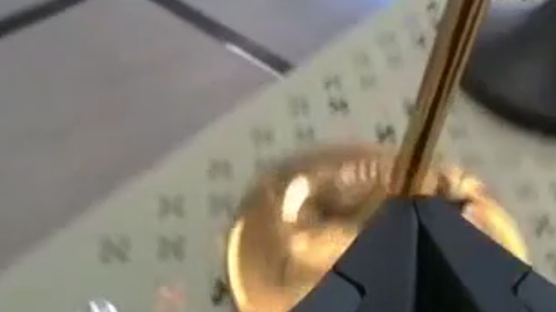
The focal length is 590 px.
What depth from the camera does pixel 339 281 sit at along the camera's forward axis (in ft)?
0.240

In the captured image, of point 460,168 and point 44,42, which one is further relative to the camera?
point 44,42

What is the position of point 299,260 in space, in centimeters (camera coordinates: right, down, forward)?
(0.5, 2.2, 12.7)

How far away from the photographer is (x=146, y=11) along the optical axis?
1.867 metres

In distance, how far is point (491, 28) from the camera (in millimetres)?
188

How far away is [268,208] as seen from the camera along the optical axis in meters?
0.134

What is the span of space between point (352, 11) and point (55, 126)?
3.288 feet

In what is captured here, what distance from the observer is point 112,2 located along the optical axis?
6.178 ft

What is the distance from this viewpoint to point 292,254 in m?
0.128

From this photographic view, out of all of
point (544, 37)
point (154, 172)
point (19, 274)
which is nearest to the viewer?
point (19, 274)

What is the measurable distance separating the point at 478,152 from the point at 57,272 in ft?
0.368

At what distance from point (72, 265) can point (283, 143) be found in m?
0.056

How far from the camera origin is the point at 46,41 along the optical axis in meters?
1.725

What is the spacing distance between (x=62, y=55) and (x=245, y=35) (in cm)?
51.0

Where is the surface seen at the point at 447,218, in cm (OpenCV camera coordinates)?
(2.7, 1.0, 9.2)

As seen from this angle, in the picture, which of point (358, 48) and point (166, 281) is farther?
point (358, 48)

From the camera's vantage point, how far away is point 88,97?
1.585 m

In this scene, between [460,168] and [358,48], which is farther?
[358,48]

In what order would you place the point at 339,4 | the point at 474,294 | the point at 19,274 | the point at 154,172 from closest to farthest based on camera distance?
the point at 474,294, the point at 19,274, the point at 154,172, the point at 339,4

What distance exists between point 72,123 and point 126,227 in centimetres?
146.6

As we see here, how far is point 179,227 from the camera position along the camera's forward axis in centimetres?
13.3

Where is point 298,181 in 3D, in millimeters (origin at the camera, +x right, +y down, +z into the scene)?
(5, 6, 138)

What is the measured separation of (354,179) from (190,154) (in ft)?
0.133
